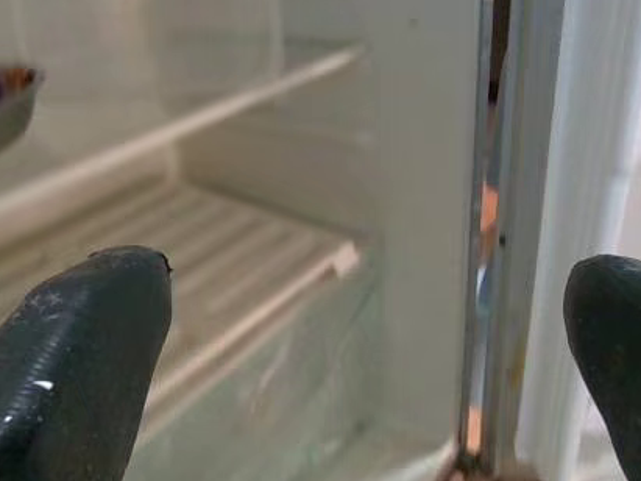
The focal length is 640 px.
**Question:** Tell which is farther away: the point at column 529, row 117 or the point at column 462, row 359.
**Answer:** the point at column 462, row 359

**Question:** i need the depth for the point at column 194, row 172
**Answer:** 69.5 cm

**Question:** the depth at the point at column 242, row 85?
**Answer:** 42.8 cm

